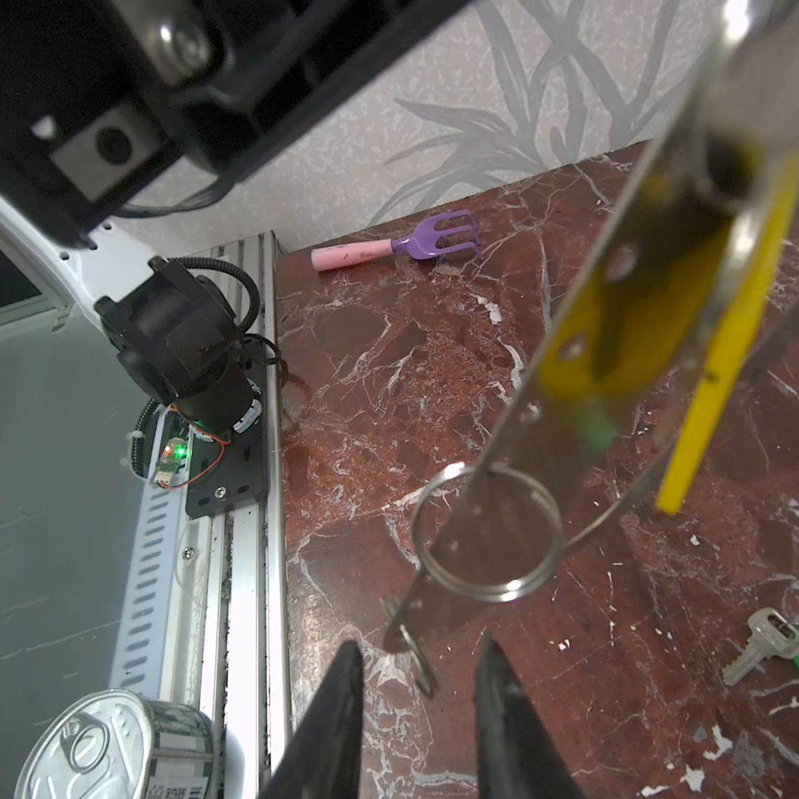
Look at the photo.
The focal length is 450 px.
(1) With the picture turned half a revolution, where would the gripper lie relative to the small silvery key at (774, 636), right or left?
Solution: right
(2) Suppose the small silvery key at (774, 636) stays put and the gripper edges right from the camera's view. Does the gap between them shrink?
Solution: yes
